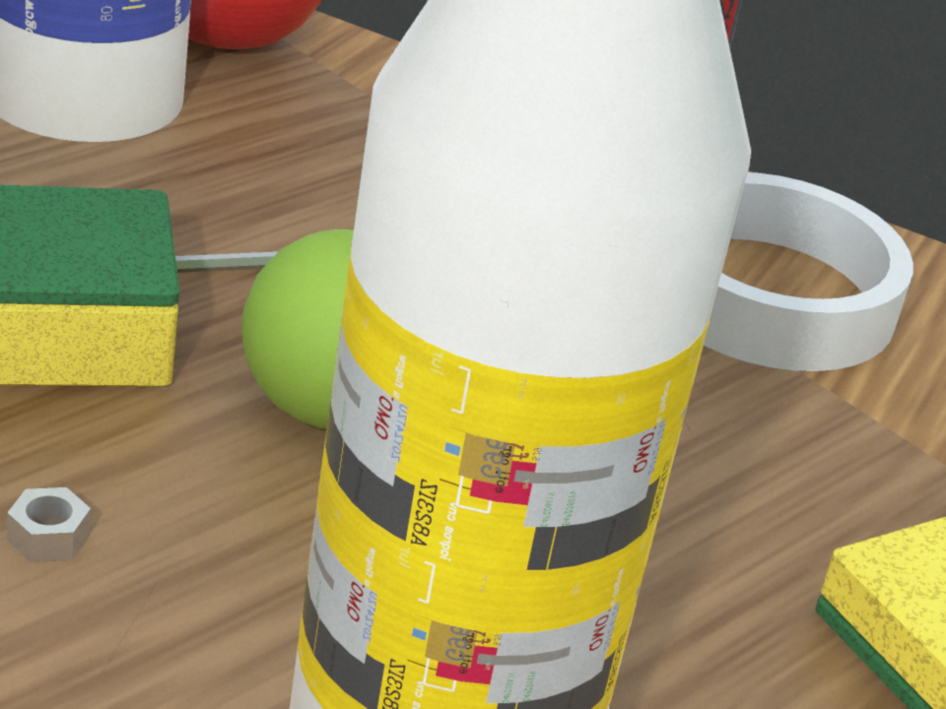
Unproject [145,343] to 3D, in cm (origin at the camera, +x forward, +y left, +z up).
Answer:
(60.3, 9.9, 0.3)

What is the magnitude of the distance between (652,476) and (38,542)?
197mm

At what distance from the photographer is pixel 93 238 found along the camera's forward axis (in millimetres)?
612

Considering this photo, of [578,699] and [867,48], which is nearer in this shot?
[578,699]

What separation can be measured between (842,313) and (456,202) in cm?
32.2

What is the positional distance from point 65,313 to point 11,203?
5.1 centimetres

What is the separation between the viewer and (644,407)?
1.313ft

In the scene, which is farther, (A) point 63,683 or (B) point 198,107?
(B) point 198,107

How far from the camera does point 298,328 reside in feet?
1.892

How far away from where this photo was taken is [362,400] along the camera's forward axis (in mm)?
411

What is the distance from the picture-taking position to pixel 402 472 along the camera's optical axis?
0.408 m

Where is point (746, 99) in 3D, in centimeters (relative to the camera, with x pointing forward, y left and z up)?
(227.1, -31.0, 28.9)

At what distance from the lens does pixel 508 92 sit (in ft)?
1.193

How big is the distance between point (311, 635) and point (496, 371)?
4.00 inches

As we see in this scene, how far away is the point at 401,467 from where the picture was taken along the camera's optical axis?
40.8 cm

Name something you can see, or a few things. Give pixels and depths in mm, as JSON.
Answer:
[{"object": "nut", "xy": [52, 536], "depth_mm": 539}]

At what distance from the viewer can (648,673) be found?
54.3 cm

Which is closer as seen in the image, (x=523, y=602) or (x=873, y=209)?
(x=523, y=602)
